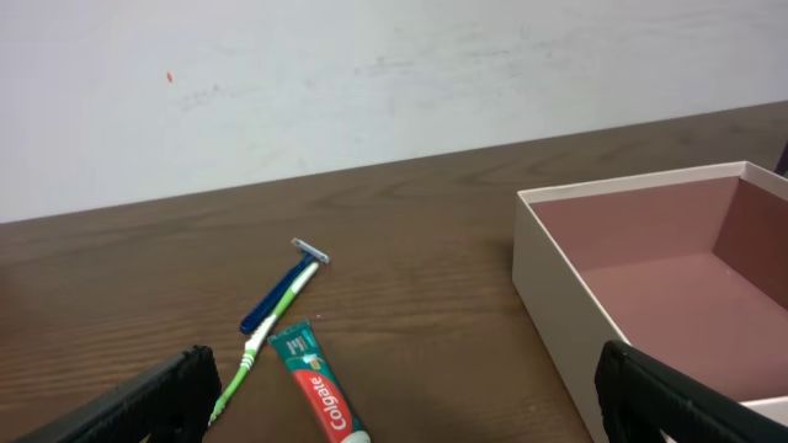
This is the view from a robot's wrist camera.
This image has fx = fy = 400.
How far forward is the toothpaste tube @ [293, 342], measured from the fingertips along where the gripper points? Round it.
17 centimetres.
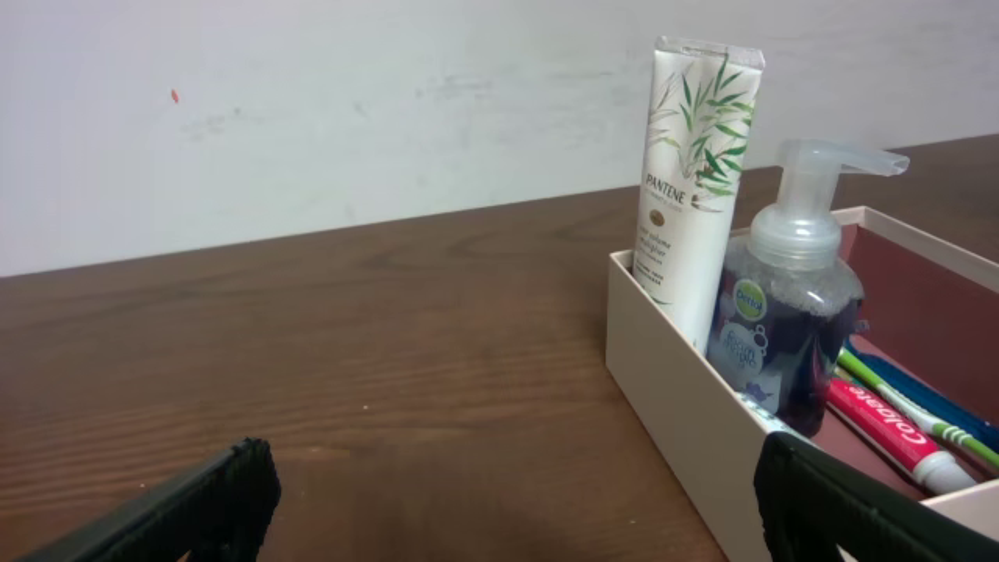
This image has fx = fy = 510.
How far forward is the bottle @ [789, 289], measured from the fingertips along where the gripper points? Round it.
16 centimetres.
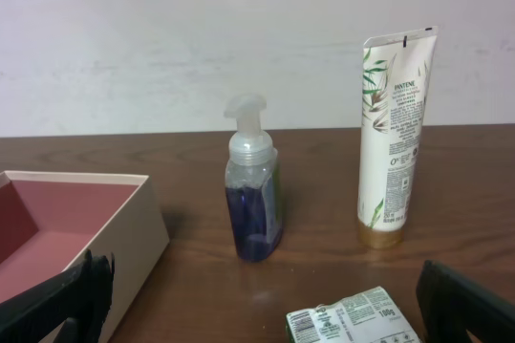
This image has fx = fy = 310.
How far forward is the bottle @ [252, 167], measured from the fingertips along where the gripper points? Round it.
19 centimetres.
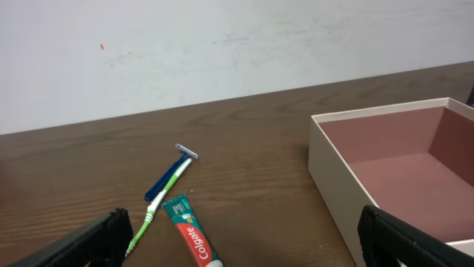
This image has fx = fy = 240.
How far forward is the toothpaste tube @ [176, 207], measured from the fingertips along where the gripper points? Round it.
17 centimetres.
